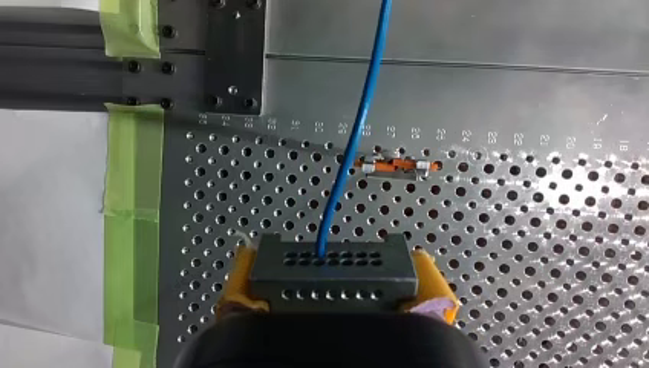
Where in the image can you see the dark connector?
(334,266)

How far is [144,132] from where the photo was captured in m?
0.401

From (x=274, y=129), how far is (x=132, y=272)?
0.594ft

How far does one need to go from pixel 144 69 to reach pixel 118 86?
0.101 feet

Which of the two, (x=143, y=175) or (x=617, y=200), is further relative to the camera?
(x=143, y=175)

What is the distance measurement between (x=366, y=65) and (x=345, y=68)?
0.69 inches

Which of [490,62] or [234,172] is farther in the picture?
[234,172]

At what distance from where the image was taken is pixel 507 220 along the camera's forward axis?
37.7 cm

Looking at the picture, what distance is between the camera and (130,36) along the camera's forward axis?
15.36 inches

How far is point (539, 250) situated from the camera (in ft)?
1.228

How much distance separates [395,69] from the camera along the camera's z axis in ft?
1.225

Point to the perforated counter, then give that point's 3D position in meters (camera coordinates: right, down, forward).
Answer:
(536, 230), at (0.169, 0.027, 0.373)

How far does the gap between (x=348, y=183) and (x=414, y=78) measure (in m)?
0.100

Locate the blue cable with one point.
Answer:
(357,131)

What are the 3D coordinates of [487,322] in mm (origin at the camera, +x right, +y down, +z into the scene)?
(134, 104, 384)

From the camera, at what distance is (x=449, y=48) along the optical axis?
36.7 centimetres

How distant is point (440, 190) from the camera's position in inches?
15.06

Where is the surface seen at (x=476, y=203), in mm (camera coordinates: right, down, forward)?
(122, 5, 376)

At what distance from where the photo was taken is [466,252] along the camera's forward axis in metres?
0.385
